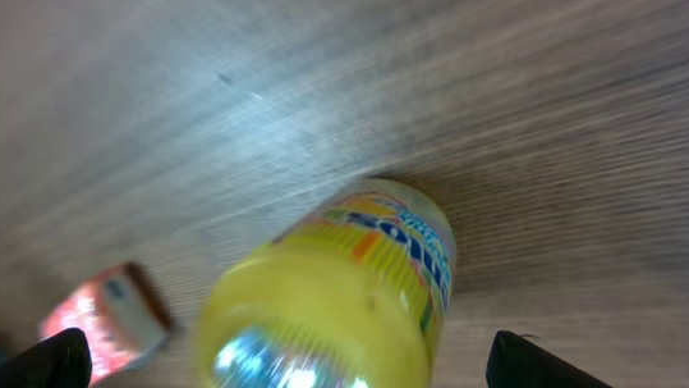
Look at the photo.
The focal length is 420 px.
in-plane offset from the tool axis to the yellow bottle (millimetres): right 7, up 17
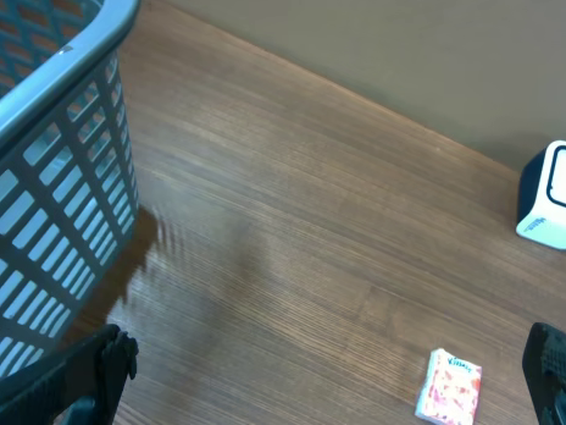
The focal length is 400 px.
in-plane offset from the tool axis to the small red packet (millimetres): right 119, down 277
